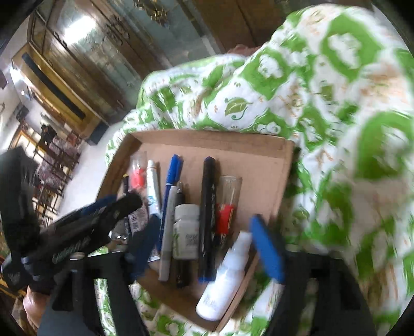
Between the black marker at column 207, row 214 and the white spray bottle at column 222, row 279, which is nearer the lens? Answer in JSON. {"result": "white spray bottle"}
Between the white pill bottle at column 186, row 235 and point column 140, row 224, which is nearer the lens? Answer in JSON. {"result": "white pill bottle at column 186, row 235"}
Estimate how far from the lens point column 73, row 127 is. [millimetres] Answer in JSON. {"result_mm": 1888}
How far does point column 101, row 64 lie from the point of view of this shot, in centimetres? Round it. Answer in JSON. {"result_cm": 108}
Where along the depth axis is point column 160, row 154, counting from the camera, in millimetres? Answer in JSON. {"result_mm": 267}
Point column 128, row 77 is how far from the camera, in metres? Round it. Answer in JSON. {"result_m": 1.21}
